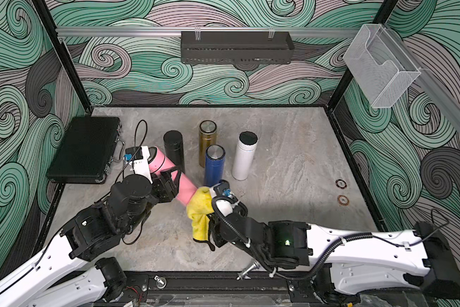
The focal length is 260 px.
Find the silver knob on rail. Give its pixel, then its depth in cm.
(161, 283), 72.5 cm
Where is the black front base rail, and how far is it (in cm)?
(178, 284), 76.1 cm
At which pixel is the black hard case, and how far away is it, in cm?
(84, 137), 105.3 cm
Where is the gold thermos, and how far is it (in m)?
(208, 130), 0.866 m
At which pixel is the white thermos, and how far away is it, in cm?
(248, 142), 83.0 cm
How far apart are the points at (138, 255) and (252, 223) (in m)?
0.480
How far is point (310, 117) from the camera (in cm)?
119.5
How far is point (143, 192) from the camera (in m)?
0.476
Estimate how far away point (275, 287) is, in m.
0.761
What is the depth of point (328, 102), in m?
1.257
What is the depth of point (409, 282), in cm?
46.7
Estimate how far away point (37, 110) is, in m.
0.903
